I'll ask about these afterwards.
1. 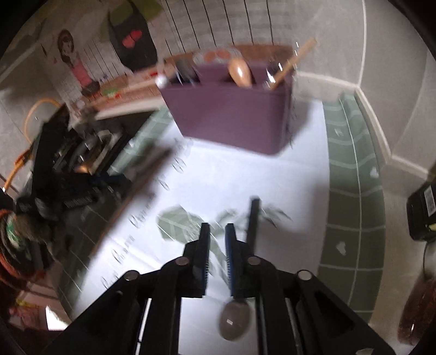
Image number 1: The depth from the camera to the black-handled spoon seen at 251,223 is 0.186 m.
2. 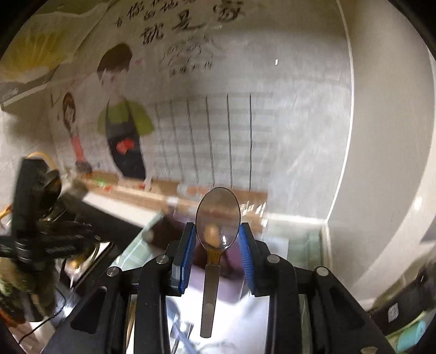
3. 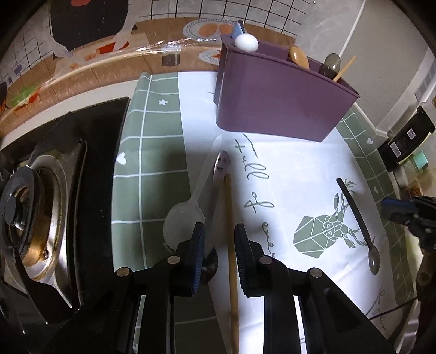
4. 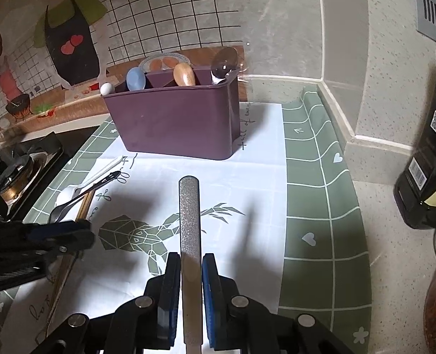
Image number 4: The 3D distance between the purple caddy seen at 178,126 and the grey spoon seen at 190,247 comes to 0.191 m.
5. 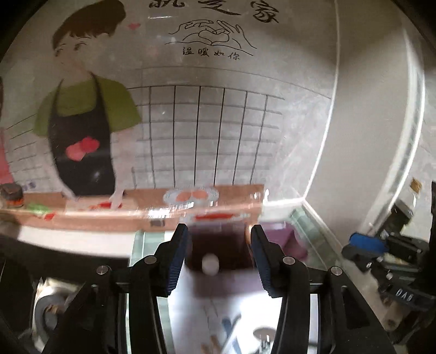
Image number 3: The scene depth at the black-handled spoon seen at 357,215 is 0.179 m.
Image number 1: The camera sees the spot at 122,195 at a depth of 0.256 m.
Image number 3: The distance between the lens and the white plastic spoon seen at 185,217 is 0.142 m.
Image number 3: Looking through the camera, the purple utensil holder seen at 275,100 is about 0.161 m away.
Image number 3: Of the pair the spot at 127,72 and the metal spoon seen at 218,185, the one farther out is the spot at 127,72.
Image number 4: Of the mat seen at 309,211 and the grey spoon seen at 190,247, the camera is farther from the mat.
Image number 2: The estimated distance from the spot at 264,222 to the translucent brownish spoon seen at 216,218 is 0.262 m.
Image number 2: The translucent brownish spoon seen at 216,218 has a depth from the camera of 0.137 m.
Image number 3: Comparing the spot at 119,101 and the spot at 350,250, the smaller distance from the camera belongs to the spot at 350,250.
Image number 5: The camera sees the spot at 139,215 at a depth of 0.337 m.
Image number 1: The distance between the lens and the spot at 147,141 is 0.316 m.
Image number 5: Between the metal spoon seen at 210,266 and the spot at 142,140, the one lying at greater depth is the spot at 142,140.
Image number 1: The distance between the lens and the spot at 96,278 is 0.182 m.
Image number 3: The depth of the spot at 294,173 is 0.191 m.
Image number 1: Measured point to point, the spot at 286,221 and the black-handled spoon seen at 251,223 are 0.041 m apart.
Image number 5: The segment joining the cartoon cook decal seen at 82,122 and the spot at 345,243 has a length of 0.596 m.
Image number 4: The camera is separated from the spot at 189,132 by 0.276 m.
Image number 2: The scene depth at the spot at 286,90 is 0.228 m.
